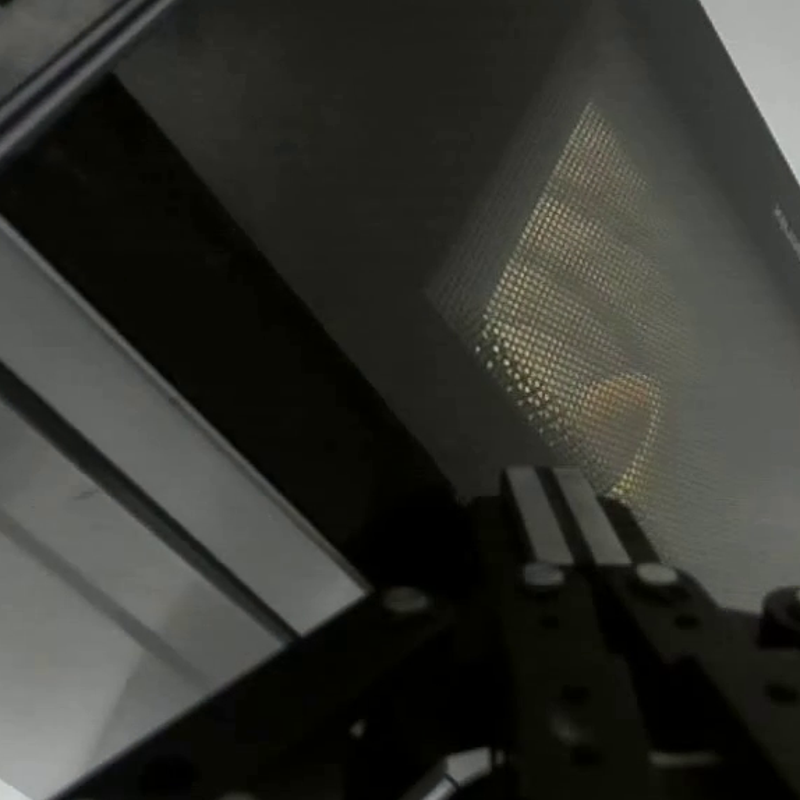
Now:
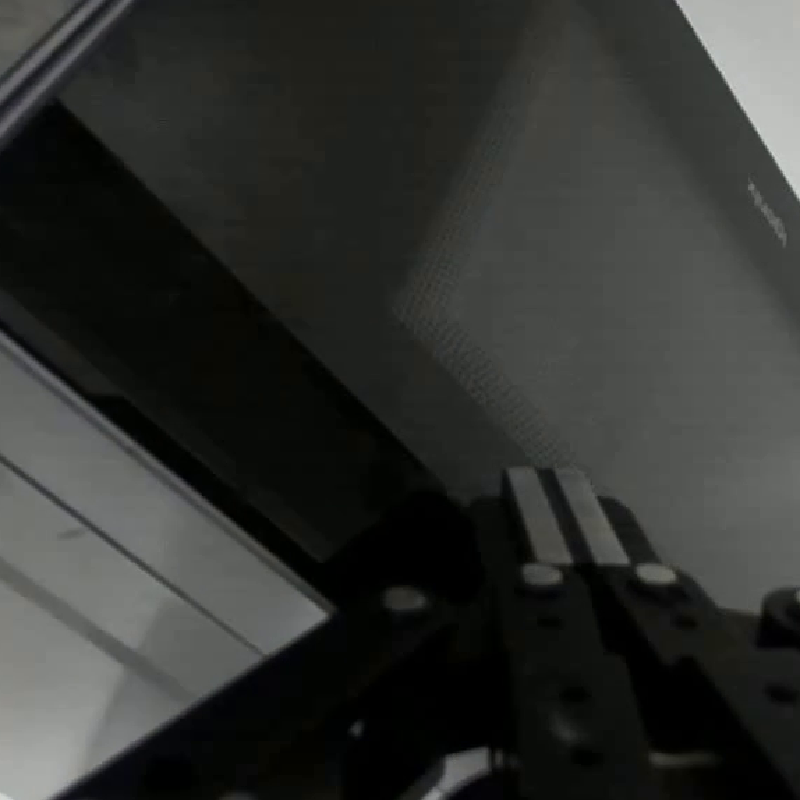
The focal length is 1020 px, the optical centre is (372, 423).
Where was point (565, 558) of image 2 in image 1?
on the gripper
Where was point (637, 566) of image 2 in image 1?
on the gripper
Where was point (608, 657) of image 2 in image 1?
on the gripper
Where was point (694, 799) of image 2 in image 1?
on the gripper
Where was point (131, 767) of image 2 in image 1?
on the gripper
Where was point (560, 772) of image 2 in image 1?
on the gripper
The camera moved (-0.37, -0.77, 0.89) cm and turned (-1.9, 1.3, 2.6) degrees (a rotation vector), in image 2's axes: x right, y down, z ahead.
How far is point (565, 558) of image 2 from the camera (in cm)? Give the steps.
In image 1: it moves with the camera, so can't triangulate
Depth: about 13.8 cm
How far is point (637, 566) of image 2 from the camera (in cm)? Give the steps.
In image 1: it moves with the camera, so can't triangulate
Depth: about 13.6 cm
